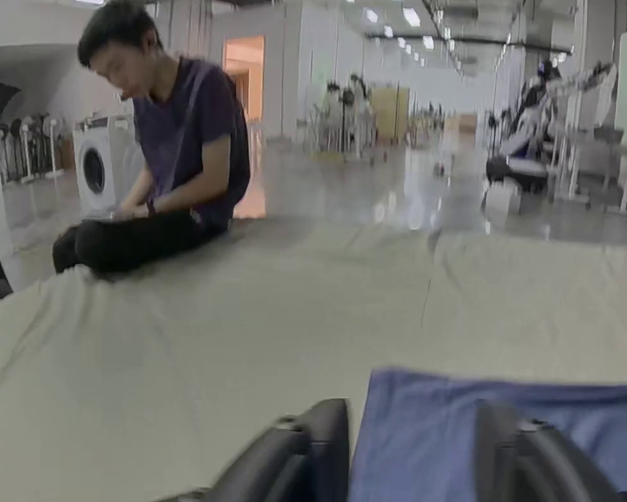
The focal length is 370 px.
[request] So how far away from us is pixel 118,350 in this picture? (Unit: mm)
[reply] 527 millimetres
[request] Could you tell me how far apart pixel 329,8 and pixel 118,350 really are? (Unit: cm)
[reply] 777.9 centimetres
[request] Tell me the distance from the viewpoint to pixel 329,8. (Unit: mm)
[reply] 6456 millimetres
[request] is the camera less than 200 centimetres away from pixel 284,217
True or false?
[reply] true
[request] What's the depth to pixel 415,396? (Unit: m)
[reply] 0.406 metres
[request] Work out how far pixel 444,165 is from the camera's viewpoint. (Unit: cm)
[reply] 486.1 centimetres
